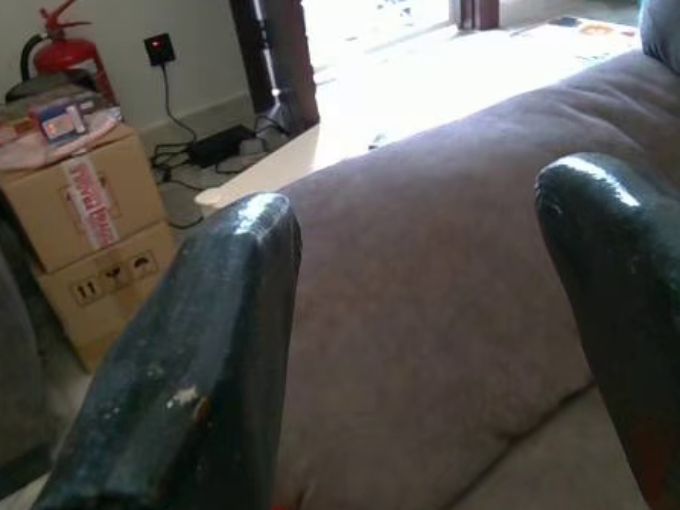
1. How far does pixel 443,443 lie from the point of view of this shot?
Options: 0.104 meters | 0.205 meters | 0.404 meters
0.404 meters
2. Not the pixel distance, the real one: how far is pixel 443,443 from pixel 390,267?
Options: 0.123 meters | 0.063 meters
0.123 meters
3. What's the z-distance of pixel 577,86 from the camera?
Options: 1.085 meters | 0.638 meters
0.638 meters
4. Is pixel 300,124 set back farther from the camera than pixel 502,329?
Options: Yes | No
Yes
